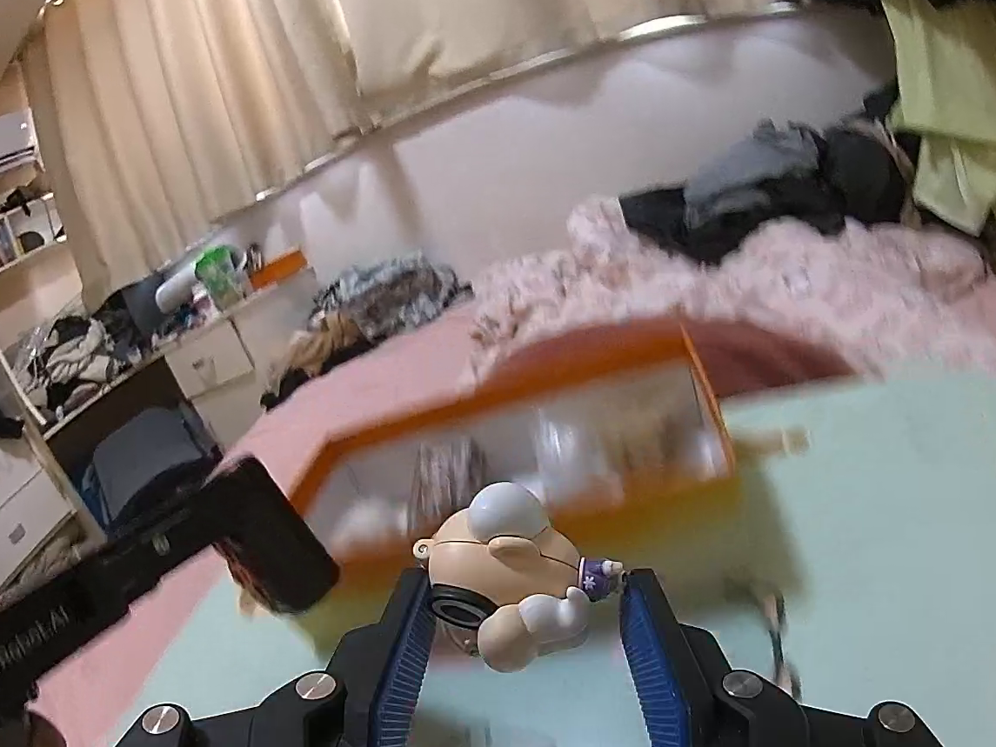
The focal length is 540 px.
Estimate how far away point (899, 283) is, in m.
0.540
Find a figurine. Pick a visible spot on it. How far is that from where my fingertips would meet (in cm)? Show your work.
Where the fingertips would meet: at (526, 595), depth ≈ 12.9 cm
Figurine: at (514, 589), depth ≈ 11.5 cm
Forward = object depth − fingertip depth = 11.5 − 12.9 = -1.4 cm
Right of the fingertips ≈ -0.3 cm
Down from the fingertips ≈ -0.6 cm
Straight-line distance = √(forward² + right² + down²) = √((-1.4)² + (-0.3)² + (-0.6)²) = 1.6 cm
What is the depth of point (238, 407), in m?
1.419
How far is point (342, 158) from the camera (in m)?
1.317
